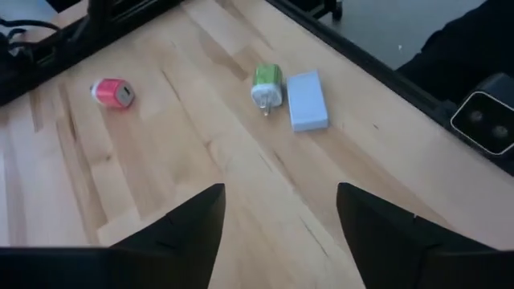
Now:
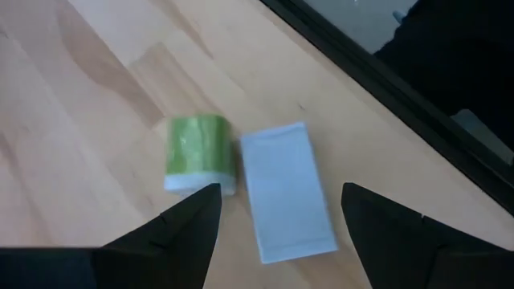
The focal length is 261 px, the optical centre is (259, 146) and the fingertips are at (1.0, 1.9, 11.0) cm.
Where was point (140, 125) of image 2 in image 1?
[237, 79]
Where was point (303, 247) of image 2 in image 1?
[311, 116]
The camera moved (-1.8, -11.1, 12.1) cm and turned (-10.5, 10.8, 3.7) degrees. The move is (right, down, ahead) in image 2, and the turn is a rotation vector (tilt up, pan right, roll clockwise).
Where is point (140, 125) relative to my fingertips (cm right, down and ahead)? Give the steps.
In image 1: (237, 79)
Lens distortion: small
With the camera's turn undone = (237, 79) rotated by (10.5, -10.8, -3.7) degrees = (176, 25)
Disparity in y = 25 - 125 = -100 px
Pixels from centre = 25 - 146 = -121 px
Depth = (focal length * move down - pixels from centre * move ahead) / disparity = (261 * (-11.1) - (-121) * 12.1) / (-100) = (-2897.1 - (-1464.1)) / (-100) = -1433 / (-100) = 14.3 cm
Right of the camera = (x - centre x) * depth / focal length = (140 - 259) * 14.3 / 261 = -6.5 cm
Down from the camera = (y - centre y) * depth / focal length = (125 - 146) * 14.3 / 261 = -1.2 cm
Offset = (right, down, depth) - fingertips = (-6.5, -1.2, 14.3) - (1.0, 1.9, 11.0) = (-7.5, -3.1, 3.3) cm
Between the fingers? no
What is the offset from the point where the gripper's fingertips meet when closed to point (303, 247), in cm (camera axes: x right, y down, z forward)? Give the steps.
In image 1: (311, 116)
Lens distortion: small
With the camera's turn undone = (311, 116) rotated by (10.5, -10.8, -3.7) degrees = (258, 65)
Disparity in y = 65 - 247 = -182 px
Pixels from centre = 65 - 146 = -81 px
Depth = (focal length * move down - pixels from centre * move ahead) / disparity = (261 * (-11.1) - (-81) * 12.1) / (-182) = (-2897.1 - (-980.1)) / (-182) = -1917 / (-182) = 10.5 cm
Right of the camera = (x - centre x) * depth / focal length = (303 - 259) * 10.5 / 261 = 1.8 cm
Down from the camera = (y - centre y) * depth / focal length = (247 - 146) * 10.5 / 261 = 4.1 cm
Offset = (right, down, depth) - fingertips = (1.8, 4.1, 10.5) - (1.0, 1.9, 11.0) = (0.8, 2.2, -0.5) cm
Between the fingers? no
